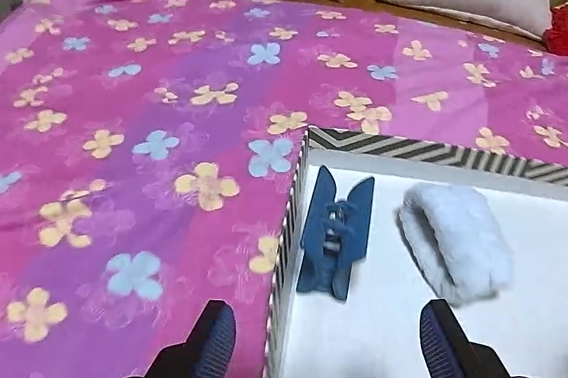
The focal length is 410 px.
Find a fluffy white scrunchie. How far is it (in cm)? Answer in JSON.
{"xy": [457, 242], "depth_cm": 23.4}
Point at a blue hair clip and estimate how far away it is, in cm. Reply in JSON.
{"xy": [332, 237], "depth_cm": 22.3}
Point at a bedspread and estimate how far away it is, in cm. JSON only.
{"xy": [62, 128], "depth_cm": 32.4}
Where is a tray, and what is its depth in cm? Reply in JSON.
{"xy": [469, 153], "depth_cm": 30.1}
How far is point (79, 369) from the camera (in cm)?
18.2
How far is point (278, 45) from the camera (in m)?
0.474
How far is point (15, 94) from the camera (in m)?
0.357
